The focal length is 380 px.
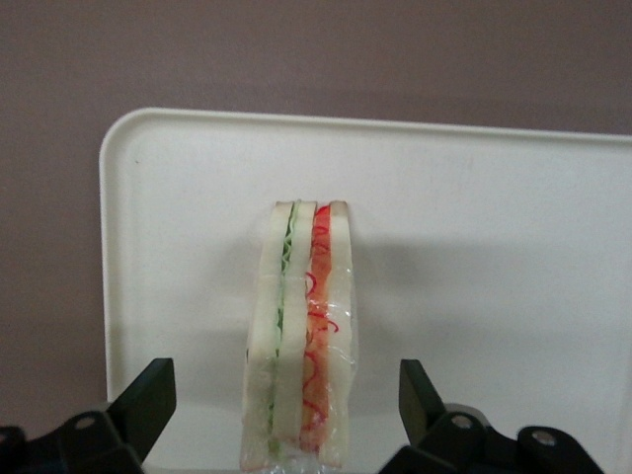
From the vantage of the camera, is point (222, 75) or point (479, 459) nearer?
point (479, 459)

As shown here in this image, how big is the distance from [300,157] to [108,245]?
132mm

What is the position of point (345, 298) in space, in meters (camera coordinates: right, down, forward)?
(0.013, 0.028, 0.187)

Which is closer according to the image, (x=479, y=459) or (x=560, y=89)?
(x=479, y=459)

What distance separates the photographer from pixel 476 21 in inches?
9.16

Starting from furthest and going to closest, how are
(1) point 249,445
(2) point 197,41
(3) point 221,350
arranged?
(3) point 221,350 > (2) point 197,41 > (1) point 249,445

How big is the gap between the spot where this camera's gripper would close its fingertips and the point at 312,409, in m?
0.023

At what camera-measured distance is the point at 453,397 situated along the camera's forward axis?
0.878 feet

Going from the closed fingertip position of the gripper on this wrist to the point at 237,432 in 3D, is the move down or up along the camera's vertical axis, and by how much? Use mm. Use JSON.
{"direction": "down", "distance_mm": 80}

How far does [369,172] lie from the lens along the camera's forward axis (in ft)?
0.797

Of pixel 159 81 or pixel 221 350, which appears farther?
pixel 221 350

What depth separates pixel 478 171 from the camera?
24.5 centimetres

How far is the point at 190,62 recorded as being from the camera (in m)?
0.232

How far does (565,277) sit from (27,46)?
0.370m

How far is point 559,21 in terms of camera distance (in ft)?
0.768

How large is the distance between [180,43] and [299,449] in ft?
0.762

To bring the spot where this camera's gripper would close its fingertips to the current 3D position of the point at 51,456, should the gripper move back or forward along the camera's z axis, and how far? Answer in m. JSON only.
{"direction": "back", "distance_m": 0.066}

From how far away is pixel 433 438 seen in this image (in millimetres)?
98

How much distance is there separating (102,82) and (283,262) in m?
0.161

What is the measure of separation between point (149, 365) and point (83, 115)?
0.583ft

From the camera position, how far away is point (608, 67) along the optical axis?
0.239m

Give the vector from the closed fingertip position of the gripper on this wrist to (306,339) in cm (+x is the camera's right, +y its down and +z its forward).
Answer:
(0.7, -0.9, 0.9)

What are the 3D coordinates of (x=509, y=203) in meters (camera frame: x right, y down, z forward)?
(0.124, -0.025, 0.249)

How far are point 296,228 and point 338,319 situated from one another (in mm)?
62

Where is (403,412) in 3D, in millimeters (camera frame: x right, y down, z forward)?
(31, 62, 139)

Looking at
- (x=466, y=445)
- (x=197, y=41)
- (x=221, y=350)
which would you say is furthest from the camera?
(x=221, y=350)

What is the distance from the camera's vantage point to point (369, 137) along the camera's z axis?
0.240m
